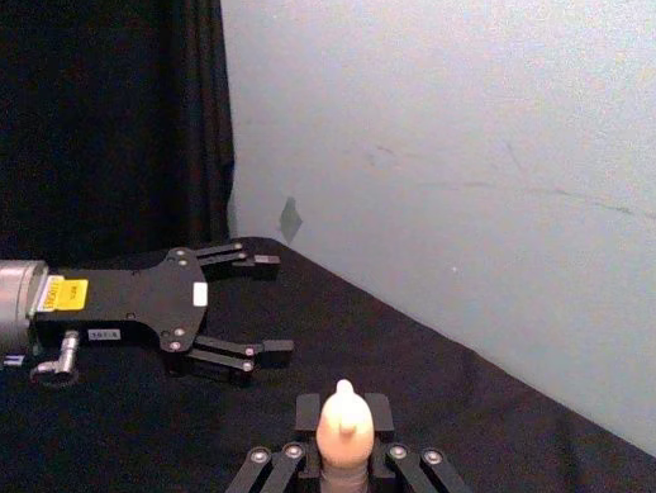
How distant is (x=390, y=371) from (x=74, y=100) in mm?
679

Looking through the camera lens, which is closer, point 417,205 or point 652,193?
point 652,193

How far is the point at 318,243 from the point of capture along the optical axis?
732mm

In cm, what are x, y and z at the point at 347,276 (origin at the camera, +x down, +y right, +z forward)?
(4.2, 2.6, 68.1)

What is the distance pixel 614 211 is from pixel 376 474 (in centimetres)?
32.9

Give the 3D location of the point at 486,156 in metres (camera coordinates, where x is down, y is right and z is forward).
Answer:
(-0.083, 0.146, 0.463)

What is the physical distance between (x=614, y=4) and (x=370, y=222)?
0.338 meters

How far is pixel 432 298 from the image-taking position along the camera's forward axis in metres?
0.552

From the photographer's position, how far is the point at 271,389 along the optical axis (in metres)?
0.442

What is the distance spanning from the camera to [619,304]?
1.258ft

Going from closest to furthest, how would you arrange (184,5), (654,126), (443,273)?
(654,126), (443,273), (184,5)

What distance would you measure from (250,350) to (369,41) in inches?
16.42

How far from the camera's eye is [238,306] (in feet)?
1.966

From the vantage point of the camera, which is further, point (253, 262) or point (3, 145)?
point (3, 145)

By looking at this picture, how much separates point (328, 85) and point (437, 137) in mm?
201

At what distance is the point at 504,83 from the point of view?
434mm

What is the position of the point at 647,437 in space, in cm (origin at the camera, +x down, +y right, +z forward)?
(14.6, 24.4, 38.0)

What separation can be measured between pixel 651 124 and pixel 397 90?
26.2 centimetres

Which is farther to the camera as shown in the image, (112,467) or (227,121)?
(227,121)

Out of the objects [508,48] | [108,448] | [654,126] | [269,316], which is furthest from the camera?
[269,316]

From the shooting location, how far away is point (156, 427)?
1.304 ft

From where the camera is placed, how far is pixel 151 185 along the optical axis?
91.2 centimetres

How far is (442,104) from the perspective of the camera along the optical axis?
49.6 cm
